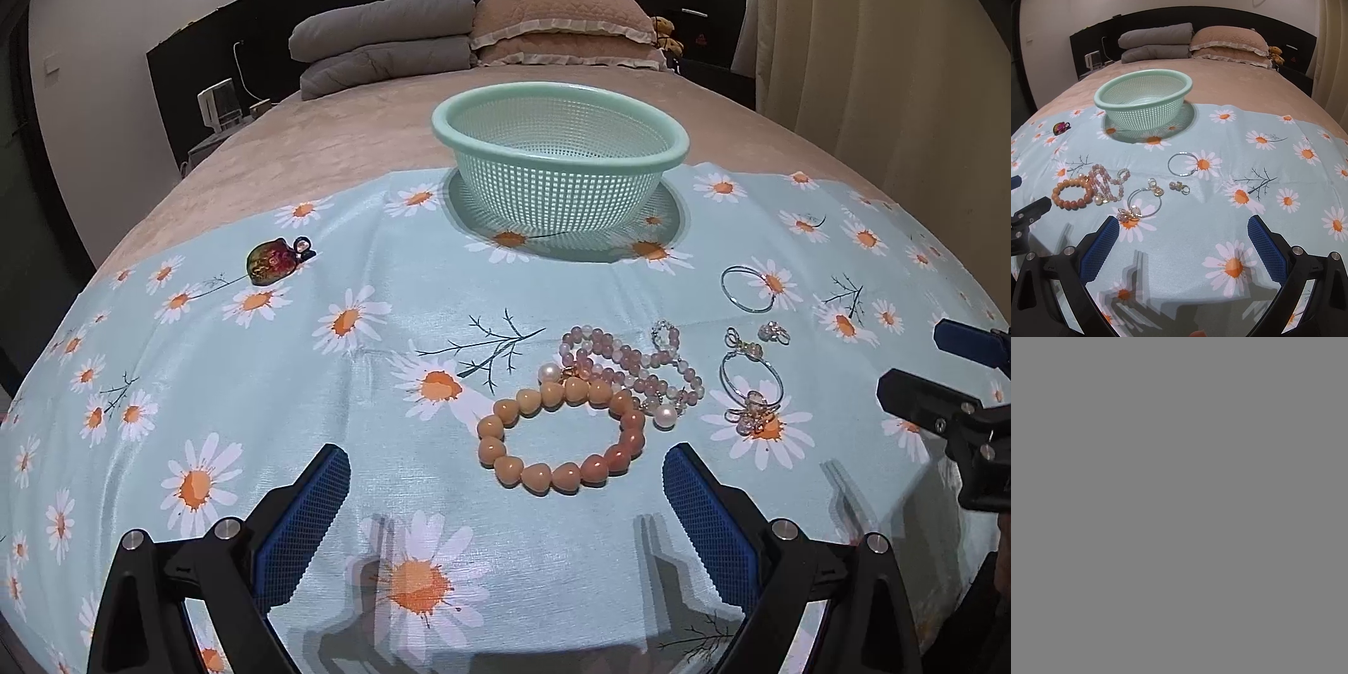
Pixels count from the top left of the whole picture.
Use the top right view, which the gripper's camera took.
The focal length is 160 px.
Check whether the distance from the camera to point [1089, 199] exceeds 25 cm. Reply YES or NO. NO
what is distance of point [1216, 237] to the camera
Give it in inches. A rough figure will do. 6 in
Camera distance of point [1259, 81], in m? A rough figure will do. 0.59 m
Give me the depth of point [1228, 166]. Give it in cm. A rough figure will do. 23 cm
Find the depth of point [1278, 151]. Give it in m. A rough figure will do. 0.25 m
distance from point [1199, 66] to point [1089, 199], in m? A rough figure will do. 0.88 m
